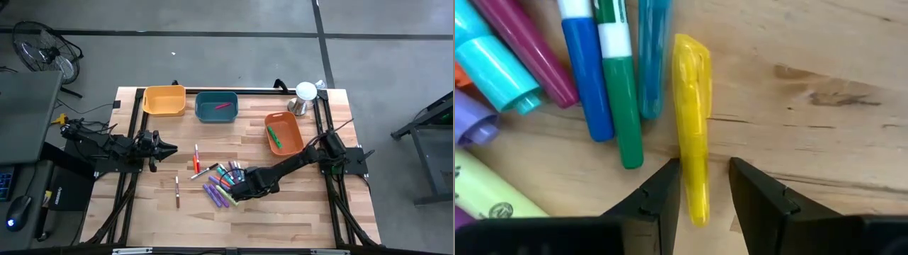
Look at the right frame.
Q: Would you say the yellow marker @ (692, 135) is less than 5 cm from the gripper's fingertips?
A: yes
